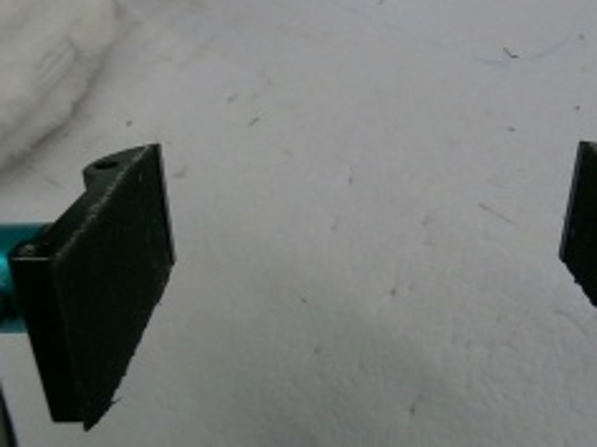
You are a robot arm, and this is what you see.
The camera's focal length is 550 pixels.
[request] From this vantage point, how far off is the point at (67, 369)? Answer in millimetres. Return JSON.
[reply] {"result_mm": 76}
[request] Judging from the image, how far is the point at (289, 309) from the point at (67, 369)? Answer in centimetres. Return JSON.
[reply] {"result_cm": 8.4}
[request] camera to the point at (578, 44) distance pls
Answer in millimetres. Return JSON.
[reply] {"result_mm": 215}
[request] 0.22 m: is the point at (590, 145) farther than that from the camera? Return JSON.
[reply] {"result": false}
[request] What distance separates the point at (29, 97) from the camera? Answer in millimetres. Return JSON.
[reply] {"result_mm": 172}
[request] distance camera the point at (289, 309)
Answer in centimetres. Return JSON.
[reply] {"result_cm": 15.5}
